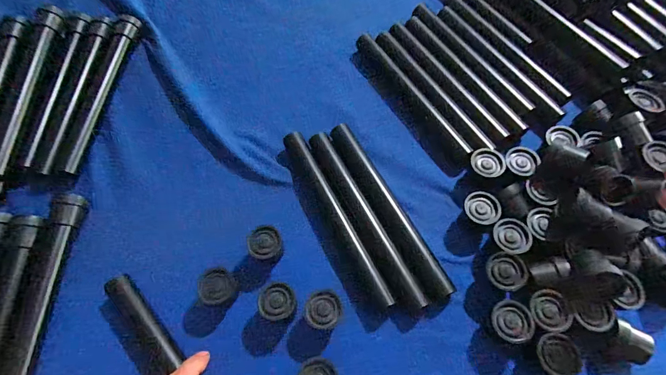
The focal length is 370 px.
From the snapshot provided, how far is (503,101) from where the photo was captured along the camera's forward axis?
0.443 meters

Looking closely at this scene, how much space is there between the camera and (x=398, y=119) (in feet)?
1.492

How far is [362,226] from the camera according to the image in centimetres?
37.9

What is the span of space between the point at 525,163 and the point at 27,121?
22.63 inches

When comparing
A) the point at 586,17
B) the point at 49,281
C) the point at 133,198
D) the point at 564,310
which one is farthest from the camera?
the point at 586,17

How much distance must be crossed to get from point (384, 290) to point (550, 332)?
0.472 feet

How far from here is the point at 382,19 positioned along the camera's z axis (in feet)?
1.720

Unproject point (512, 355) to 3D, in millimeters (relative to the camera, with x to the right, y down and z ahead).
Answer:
(165, 155, 338)

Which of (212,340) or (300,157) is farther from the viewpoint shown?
(300,157)

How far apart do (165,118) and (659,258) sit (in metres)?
0.563

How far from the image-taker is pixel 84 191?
0.417 m

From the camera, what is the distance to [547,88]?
0.442 m

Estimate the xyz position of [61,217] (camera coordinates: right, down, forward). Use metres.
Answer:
(-0.292, 0.032, 0.394)

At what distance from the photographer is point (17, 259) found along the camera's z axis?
14.36 inches

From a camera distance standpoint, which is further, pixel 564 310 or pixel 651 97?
pixel 651 97

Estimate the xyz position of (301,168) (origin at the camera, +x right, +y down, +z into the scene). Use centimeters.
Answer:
(-3.6, -2.2, 42.1)

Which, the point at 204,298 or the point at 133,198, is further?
the point at 133,198

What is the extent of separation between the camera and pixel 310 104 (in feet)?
1.571

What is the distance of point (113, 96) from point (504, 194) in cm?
49.9

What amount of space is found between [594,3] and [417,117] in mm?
270

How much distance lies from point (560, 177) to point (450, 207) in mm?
110

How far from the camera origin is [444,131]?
16.99 inches

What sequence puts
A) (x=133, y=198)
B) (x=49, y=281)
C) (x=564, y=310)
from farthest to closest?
(x=133, y=198)
(x=49, y=281)
(x=564, y=310)
